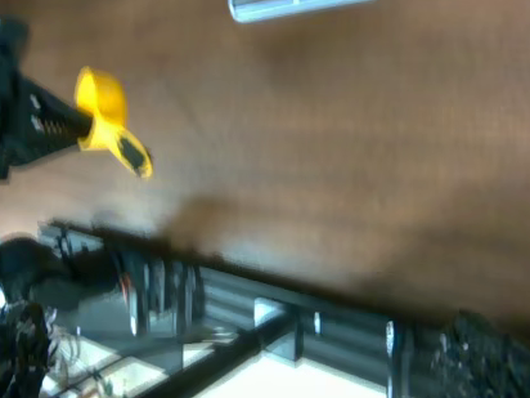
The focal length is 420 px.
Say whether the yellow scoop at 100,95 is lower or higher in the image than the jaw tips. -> Higher
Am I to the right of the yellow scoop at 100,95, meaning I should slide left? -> Yes
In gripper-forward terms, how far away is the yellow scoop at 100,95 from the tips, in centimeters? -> Approx. 26.4 cm
